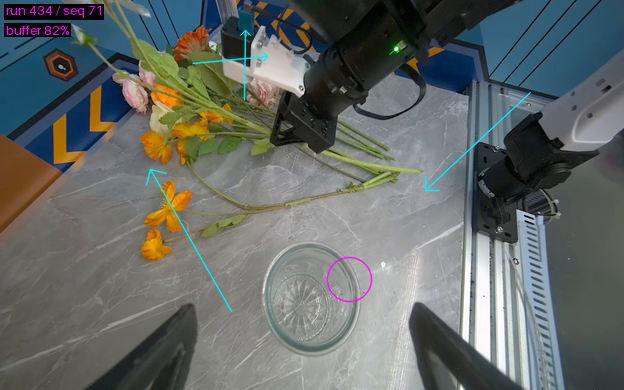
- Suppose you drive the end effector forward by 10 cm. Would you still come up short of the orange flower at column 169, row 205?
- yep
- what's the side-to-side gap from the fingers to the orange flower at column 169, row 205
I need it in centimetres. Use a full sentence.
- The off-center distance of the orange flower at column 169, row 205 from the gripper centerline is 19.4 cm to the left.
